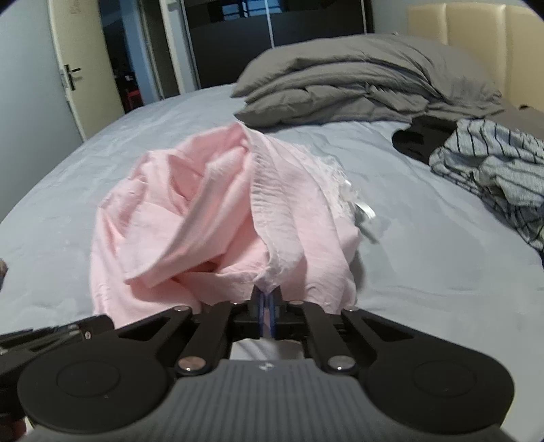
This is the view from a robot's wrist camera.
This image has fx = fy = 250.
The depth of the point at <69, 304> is 24.2 centimeters.
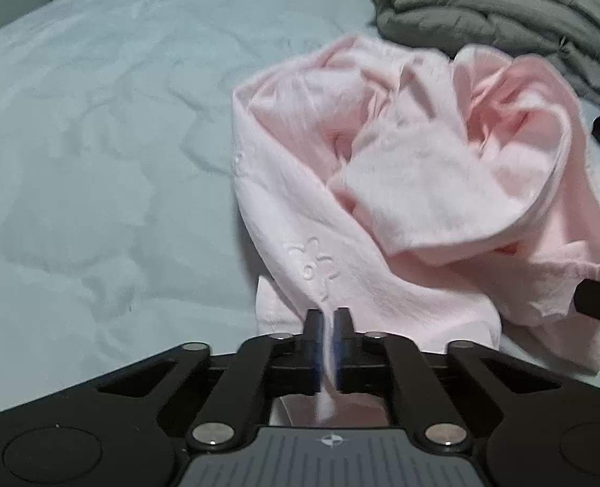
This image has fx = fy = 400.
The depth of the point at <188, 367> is 8.2 centimeters.
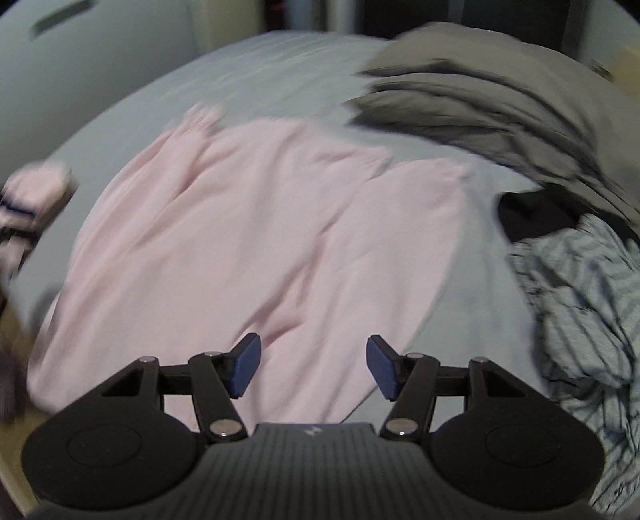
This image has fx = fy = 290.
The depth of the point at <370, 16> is 165.8 centimeters.
